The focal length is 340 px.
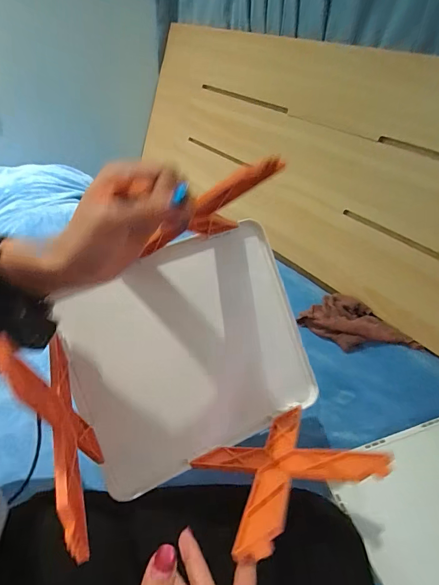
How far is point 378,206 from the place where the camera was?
714 mm

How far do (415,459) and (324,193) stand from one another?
21.53 inches

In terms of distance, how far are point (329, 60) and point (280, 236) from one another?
0.395 metres

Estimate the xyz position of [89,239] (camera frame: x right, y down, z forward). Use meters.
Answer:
(-0.090, -0.036, 0.238)

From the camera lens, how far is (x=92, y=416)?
1.211 ft

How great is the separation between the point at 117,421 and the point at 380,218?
0.631 meters

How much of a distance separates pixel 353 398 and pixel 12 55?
107.1 centimetres

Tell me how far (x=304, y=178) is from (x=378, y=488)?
63.0cm

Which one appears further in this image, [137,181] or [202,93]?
[202,93]

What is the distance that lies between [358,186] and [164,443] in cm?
63.9

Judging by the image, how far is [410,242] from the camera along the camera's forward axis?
672mm

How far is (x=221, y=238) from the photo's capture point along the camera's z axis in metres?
0.404

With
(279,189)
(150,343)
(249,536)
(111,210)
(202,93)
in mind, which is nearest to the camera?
(111,210)

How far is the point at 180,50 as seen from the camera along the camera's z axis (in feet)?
3.475

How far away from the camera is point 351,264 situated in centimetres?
78.2

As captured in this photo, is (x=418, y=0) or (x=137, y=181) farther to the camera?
(x=418, y=0)

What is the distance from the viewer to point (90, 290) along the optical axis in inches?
14.35

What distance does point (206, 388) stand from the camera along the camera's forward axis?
396mm

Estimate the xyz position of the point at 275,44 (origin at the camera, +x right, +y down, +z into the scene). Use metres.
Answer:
(0.133, -0.590, 0.808)

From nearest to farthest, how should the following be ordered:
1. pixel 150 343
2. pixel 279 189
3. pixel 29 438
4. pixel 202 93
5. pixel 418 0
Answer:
pixel 150 343 < pixel 29 438 < pixel 418 0 < pixel 279 189 < pixel 202 93

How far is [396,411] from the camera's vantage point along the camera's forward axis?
58.4 centimetres

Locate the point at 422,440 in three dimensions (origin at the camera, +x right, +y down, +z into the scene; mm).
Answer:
(315, 229, 533)

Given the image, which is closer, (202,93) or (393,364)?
(393,364)
